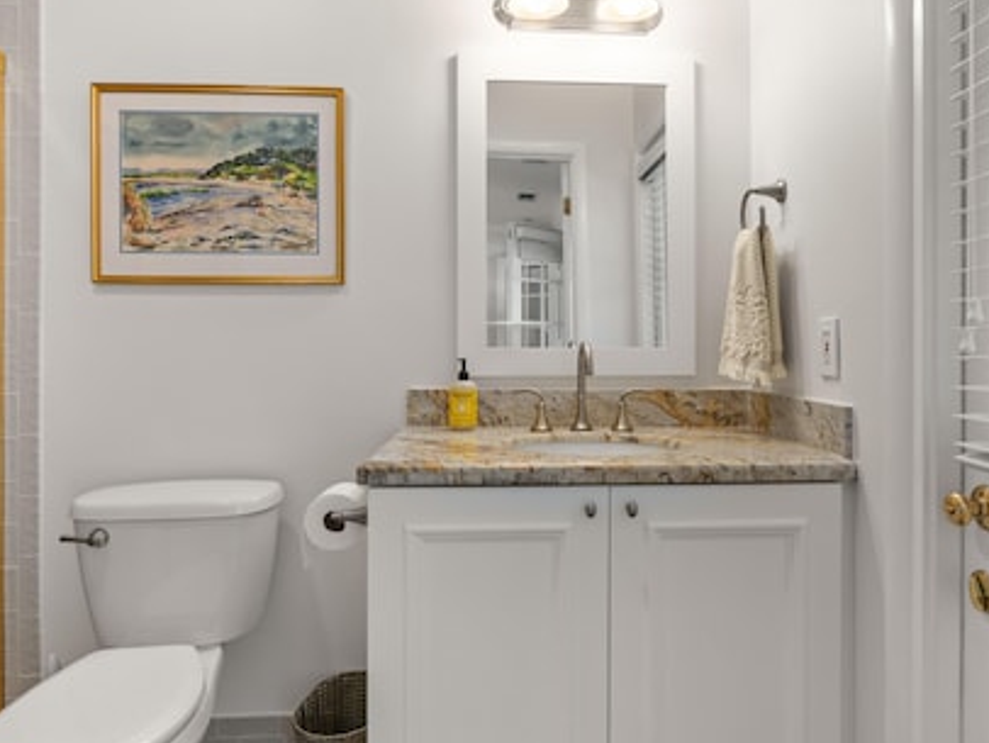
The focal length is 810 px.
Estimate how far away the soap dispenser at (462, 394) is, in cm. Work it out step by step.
Opposite edges: (462, 358), (462, 431)
Real span ~ 18.2 cm
Apparent span = 431 - 358 = 73 px
Distance = focal length * real span / apparent span = 810 * 18.2 / 73 = 201.9 cm
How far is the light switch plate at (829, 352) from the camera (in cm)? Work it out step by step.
Opposite edges: (828, 316), (829, 380)
Real span ~ 13.0 cm
Apparent span = sqrt((829 - 828)**2 + (380 - 316)**2) = 64 px
Distance = focal length * real span / apparent span = 810 * 13.0 / 64 = 164.5 cm
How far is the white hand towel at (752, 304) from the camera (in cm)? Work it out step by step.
Opposite edges: (757, 220), (757, 388)
Real span ~ 37.7 cm
Apparent span = 388 - 220 = 168 px
Distance = focal length * real span / apparent span = 810 * 37.7 / 168 = 181.8 cm
